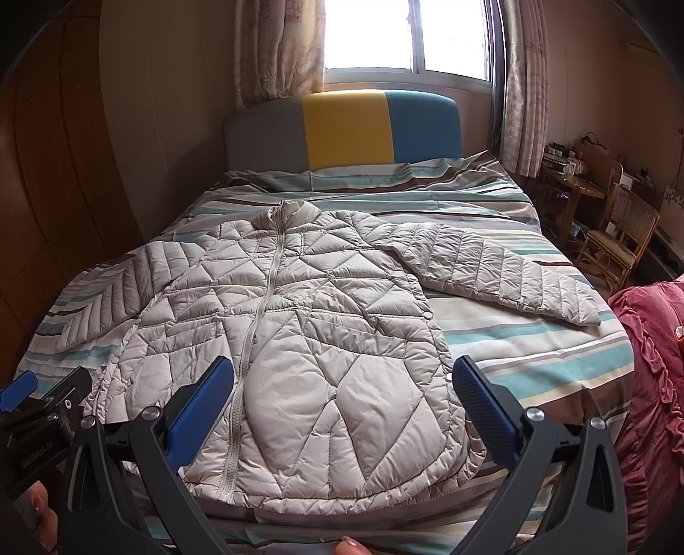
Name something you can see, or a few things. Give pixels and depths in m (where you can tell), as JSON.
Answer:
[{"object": "beige quilted puffer jacket", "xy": [299, 333], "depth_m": 0.301}, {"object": "red ruffled cloth", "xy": [650, 384]}, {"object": "striped cover", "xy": [535, 359], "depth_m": 0.292}]

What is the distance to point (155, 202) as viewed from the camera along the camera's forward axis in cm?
135.4

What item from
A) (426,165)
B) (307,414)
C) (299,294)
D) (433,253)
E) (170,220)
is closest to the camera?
(307,414)

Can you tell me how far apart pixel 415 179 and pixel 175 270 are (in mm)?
949

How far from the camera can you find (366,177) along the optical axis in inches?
41.55

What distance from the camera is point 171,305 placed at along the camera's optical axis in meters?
0.37

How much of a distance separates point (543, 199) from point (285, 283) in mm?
1730

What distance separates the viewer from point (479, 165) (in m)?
0.95

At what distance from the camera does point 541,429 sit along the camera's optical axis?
0.05m

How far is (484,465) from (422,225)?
42.9 cm

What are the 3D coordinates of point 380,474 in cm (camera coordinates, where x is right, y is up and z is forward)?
(3.3, -16.2, 18.2)

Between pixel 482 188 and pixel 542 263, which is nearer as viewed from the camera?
pixel 542 263

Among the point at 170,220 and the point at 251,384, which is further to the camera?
the point at 170,220

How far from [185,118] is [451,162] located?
141.6 centimetres

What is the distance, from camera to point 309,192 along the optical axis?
0.95m

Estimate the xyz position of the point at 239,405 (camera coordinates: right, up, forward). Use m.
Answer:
(-0.103, -0.122, 0.233)

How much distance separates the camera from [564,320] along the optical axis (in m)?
0.34

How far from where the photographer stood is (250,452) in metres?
0.20
